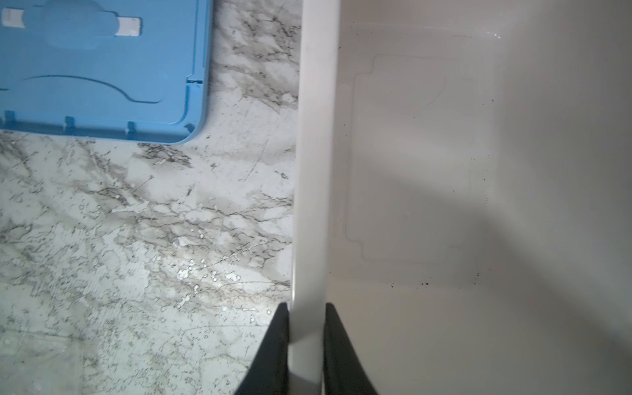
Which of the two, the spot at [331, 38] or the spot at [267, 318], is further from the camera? the spot at [267, 318]
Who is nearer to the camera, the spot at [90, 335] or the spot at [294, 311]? the spot at [294, 311]
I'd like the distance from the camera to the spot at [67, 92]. 26.2 cm
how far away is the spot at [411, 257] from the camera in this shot 24.6 cm
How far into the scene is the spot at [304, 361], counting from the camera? 7.3 cm
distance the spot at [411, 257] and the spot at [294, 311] 21.3 cm
